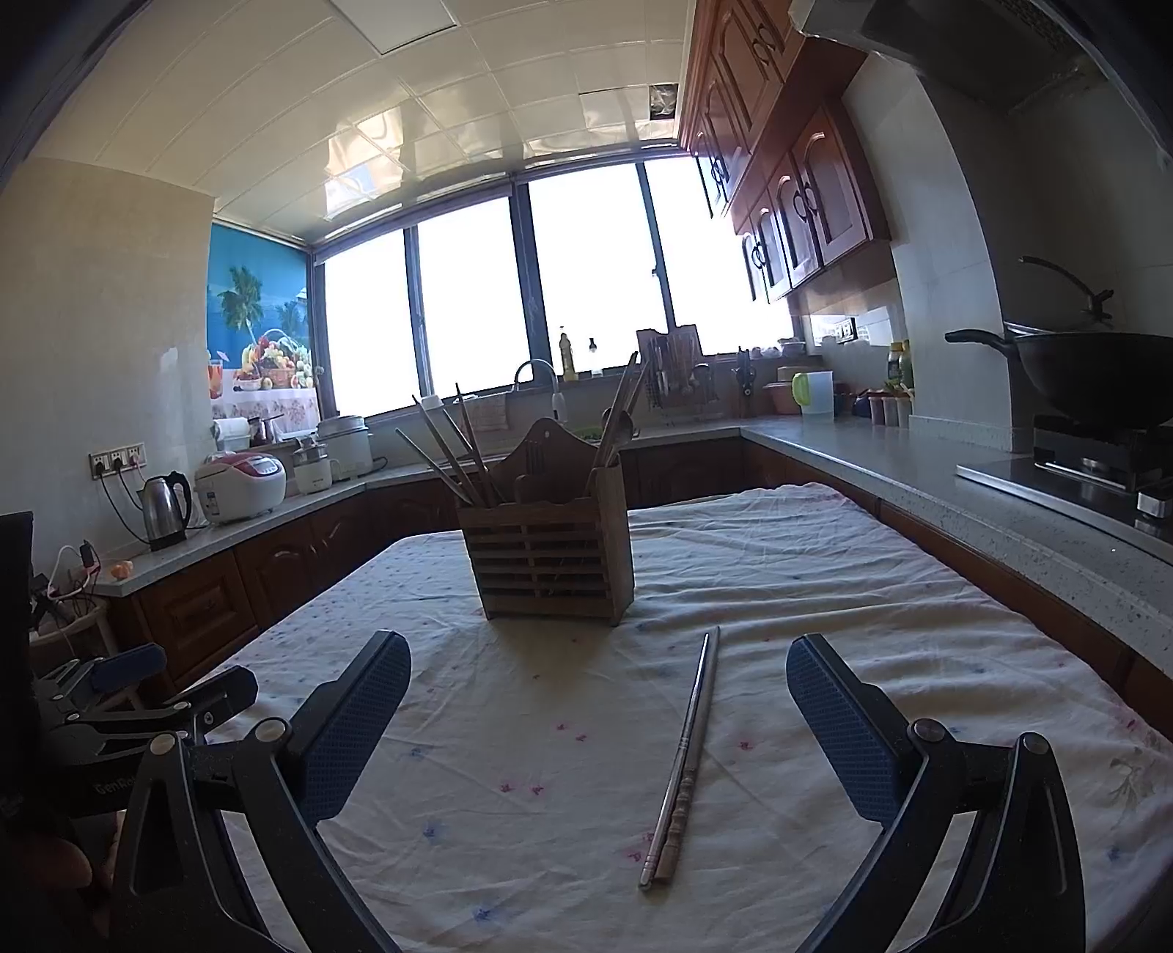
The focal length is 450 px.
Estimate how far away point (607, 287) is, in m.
2.090
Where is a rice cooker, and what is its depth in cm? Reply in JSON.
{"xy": [242, 484], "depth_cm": 109.3}
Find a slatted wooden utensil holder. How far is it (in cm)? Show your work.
Position in the image: (539, 557)
Edges: (463, 534), (626, 517)
Apparent size = √((626 - 463)² + (534 - 517)²) = 164 px
Real size ≈ 15.7 cm
Depth = focal length × real size / apparent size = 450 × 15.7 / 164 = 43.1 cm
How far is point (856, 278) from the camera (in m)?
1.144
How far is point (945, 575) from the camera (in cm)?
33.1
